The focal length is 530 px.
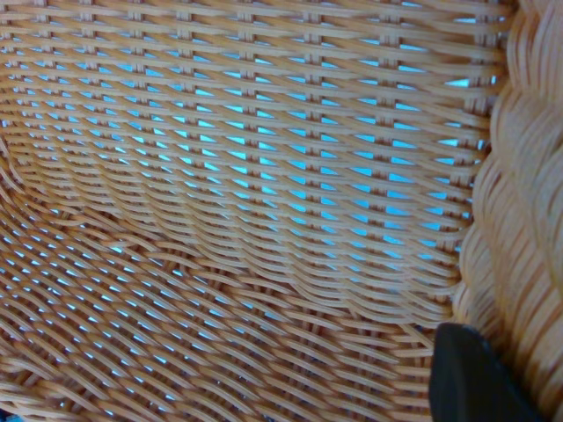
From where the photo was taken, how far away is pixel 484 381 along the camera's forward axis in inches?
3.80

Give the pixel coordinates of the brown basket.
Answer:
(247, 194)

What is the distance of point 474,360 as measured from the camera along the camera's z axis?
0.103 metres
